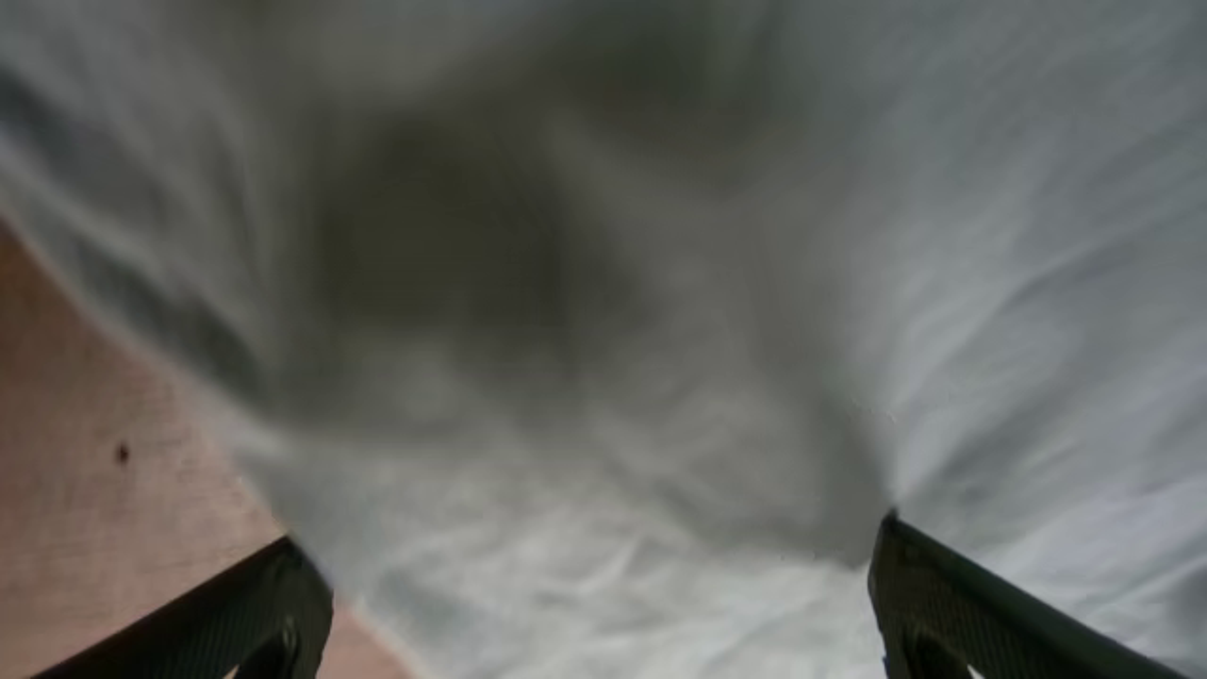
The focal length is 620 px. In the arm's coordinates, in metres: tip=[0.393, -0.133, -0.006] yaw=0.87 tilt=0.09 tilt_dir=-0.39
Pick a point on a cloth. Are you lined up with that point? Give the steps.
Cloth: pixel (627, 283)
Where the gripper would land: (599, 542)
Gap right in the image: about 0.003 m
Gap up in the image: about 0.046 m
Image right, in the arm's axes = (cos(yaw), sin(yaw)) = (cos(0.87), sin(0.87)) = (0.645, 0.764)
Image up, in the arm's axes = (-sin(yaw), cos(yaw)) = (-0.764, 0.645)
Move = gap right * image right + gap up * image up = 0.003 * (0.645, 0.764) + 0.046 * (-0.764, 0.645) = (-0.033, 0.032) m
Target = tip + move = (0.393, -0.133) + (-0.033, 0.032) = (0.360, -0.101) m
Length of the move = sqrt((-0.033)^2 + 0.032^2) = 0.046 m
Lined up (within 0.02 m)? 0.046 >= 0.02, so no
